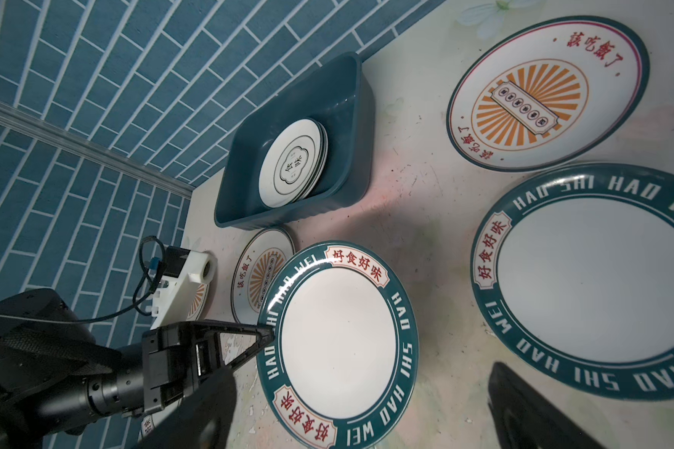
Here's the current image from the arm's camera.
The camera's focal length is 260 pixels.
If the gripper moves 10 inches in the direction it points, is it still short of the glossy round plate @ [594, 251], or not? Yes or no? No.
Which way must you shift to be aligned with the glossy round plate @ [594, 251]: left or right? right
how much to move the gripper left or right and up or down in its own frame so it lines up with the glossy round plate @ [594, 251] 8.4 inches right, 1.2 inches down.
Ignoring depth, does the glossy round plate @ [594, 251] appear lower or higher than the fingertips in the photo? Higher.
